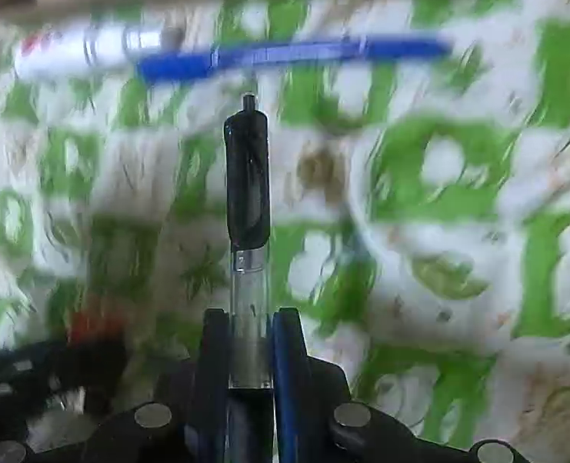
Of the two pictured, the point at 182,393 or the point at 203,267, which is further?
the point at 203,267

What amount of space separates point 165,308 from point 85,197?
7.2cm

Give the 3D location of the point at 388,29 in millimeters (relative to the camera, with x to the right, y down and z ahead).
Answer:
(38, -72, 157)

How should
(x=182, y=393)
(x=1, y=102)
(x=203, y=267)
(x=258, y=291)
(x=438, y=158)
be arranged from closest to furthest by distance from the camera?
(x=182, y=393)
(x=258, y=291)
(x=438, y=158)
(x=203, y=267)
(x=1, y=102)

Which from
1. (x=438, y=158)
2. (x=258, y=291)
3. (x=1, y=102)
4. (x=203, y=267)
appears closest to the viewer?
(x=258, y=291)

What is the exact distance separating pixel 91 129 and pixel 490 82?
0.598 ft

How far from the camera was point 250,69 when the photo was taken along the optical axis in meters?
0.18

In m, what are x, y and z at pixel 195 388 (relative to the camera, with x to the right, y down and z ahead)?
(-0.017, 0.030, 0.087)

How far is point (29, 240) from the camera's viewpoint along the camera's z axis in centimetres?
22.7

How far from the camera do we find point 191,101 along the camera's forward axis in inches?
7.57

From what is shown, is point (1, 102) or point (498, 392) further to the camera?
point (1, 102)

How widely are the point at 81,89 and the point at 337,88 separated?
0.464 ft

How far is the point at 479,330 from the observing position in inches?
5.05

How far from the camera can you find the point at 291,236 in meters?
0.17

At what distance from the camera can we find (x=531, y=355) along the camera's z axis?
119 mm

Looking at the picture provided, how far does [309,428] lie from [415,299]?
6.9 cm

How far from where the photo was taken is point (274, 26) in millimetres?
179

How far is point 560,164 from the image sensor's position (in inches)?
4.67

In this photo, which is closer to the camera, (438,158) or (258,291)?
(258,291)

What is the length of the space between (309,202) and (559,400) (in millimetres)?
104

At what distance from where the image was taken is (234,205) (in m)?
0.12

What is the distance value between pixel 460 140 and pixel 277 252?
73 millimetres

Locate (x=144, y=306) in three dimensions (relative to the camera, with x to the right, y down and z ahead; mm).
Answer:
(-58, 32, 190)
